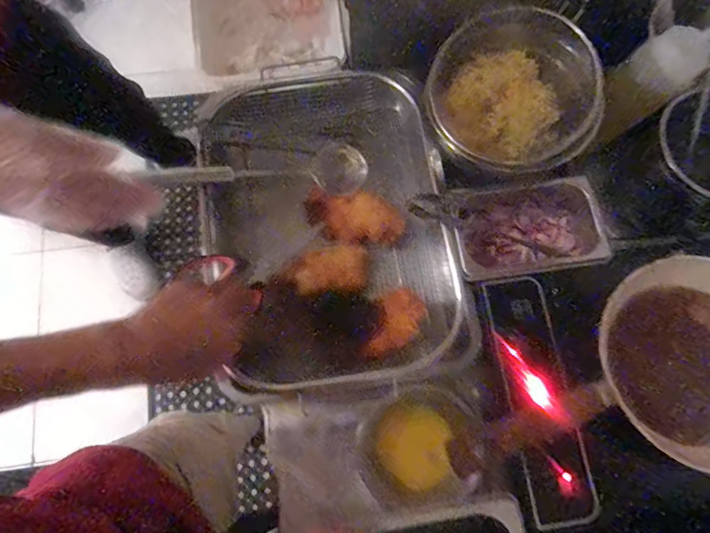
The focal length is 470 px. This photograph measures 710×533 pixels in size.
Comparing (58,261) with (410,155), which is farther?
(58,261)

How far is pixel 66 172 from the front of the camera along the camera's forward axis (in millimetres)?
442

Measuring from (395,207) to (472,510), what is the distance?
13.18 inches

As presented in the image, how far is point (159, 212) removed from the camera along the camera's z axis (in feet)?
1.774

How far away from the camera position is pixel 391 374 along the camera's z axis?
48.9 centimetres

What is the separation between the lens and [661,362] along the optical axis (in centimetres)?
48.2

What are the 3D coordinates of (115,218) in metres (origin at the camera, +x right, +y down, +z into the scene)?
(-0.258, -0.052, 0.507)

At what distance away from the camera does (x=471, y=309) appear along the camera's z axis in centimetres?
51.5

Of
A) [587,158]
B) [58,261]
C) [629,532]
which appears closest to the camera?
[629,532]

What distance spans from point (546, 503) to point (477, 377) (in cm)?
13.3

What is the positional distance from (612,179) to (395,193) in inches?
9.82

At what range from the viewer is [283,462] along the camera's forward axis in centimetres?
51.2

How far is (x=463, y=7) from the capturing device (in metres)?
0.548

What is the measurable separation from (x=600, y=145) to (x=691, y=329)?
219 mm

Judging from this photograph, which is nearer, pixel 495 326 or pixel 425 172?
pixel 495 326

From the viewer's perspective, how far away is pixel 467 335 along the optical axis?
509 mm

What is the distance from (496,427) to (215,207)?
39.3 centimetres

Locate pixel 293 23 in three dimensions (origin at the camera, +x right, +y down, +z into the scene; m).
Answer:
(-0.090, -0.355, 0.688)

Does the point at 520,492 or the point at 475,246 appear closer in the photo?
the point at 520,492

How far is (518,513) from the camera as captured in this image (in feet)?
1.486

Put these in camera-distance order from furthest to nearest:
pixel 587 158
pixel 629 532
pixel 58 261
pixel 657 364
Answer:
pixel 58 261, pixel 587 158, pixel 657 364, pixel 629 532

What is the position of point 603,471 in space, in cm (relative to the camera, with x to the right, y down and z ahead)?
(24.0, 19.9, 45.6)

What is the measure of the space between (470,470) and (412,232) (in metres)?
0.268
